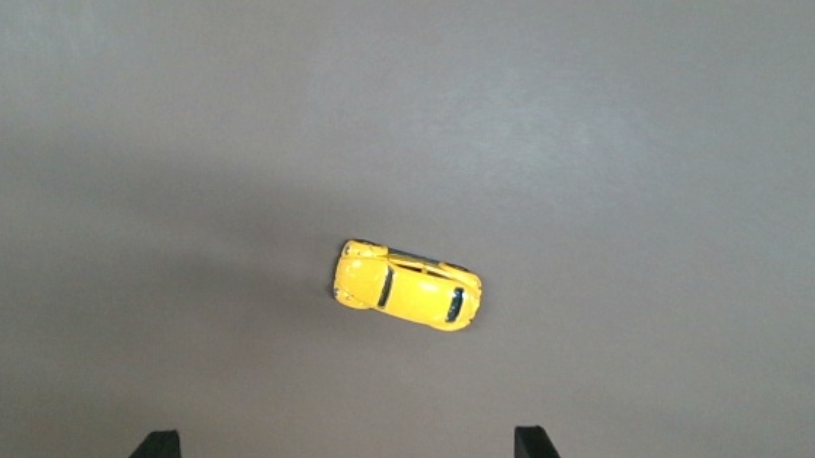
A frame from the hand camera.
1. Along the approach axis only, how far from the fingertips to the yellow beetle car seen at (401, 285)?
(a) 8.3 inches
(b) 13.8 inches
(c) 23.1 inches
(a)
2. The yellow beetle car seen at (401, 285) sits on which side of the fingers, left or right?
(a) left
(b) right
(b)
